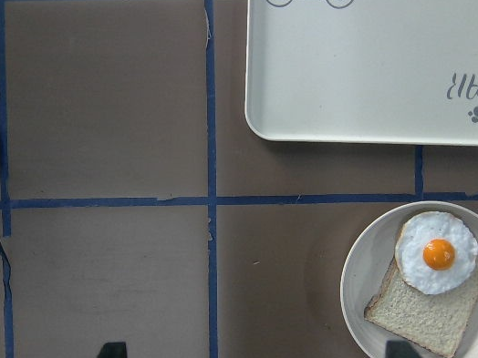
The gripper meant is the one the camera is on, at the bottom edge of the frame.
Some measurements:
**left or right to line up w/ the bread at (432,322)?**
right

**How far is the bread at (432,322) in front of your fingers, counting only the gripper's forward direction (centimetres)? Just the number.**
30.7

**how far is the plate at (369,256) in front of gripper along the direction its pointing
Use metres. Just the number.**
0.326

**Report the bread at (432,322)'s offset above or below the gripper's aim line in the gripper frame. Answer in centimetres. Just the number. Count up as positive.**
-11.3

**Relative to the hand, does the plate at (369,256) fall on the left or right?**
right

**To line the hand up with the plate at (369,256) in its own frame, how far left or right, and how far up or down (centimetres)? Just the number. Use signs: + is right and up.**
(16.1, -4.2)

